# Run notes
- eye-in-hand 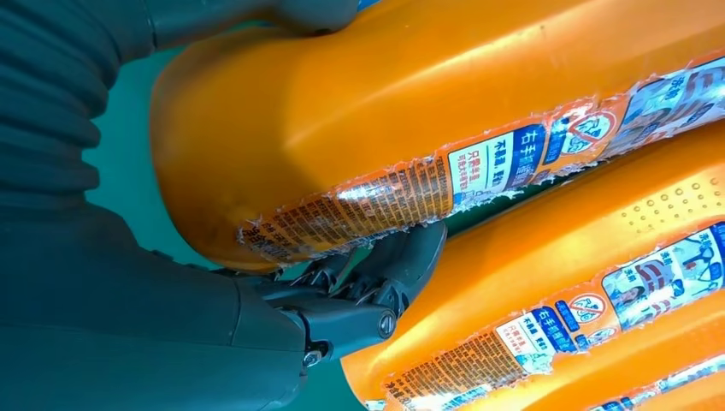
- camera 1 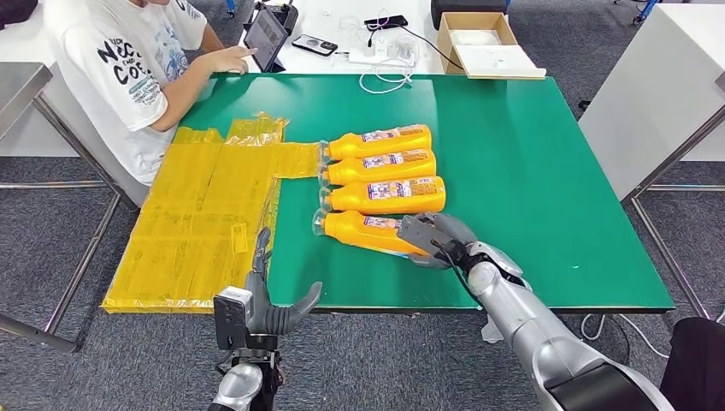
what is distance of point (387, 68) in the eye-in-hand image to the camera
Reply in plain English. 0.094 metres or so.
